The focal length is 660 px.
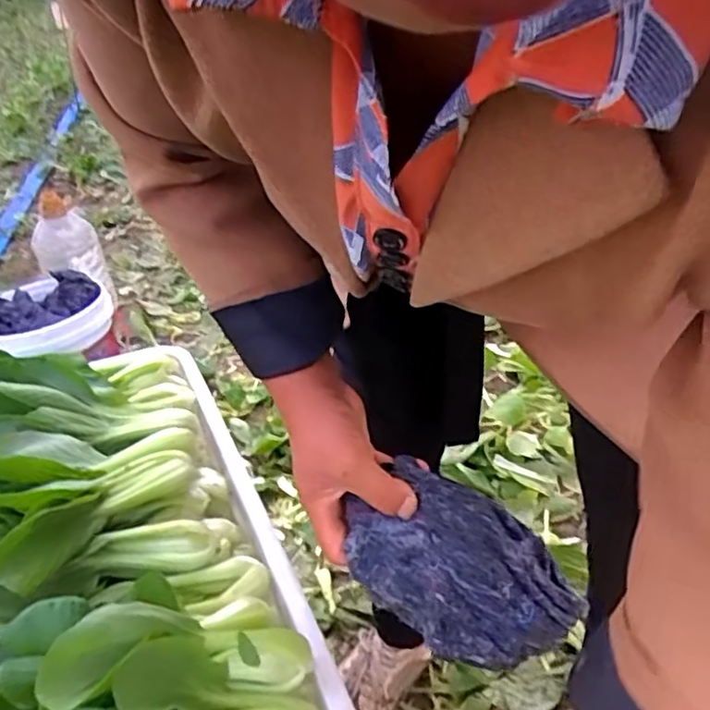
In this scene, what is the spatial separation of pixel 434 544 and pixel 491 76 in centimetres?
28.3

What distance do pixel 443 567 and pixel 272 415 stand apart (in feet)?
2.936

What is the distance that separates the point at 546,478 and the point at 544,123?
94.8 centimetres

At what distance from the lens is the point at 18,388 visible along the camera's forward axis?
634 mm

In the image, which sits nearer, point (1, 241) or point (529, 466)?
point (529, 466)

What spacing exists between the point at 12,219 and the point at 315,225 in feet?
7.460

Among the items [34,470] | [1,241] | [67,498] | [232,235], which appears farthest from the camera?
[1,241]

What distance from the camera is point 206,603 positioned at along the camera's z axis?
50.3 centimetres

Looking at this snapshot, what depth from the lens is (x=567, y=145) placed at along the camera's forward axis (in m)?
0.207

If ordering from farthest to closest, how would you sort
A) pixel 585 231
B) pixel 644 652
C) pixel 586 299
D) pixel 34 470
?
pixel 34 470 → pixel 644 652 → pixel 586 299 → pixel 585 231

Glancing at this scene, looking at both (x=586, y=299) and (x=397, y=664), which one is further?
(x=397, y=664)

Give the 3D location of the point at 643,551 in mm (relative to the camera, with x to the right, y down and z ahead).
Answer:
(143, 97, 327)

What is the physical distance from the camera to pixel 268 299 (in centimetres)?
41.1

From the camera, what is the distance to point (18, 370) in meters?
0.663

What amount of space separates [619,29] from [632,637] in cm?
27.4

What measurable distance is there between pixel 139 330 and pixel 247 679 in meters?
1.191

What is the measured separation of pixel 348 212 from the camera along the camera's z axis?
0.913 ft

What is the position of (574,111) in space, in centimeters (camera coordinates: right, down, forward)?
(6.3, -7.0, 19.1)

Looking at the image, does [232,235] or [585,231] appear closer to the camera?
[585,231]

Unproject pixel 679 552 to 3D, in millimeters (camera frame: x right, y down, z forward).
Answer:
(145, 88, 295)

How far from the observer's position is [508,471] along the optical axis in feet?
3.570

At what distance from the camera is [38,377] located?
0.662 m

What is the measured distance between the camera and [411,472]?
0.430 meters
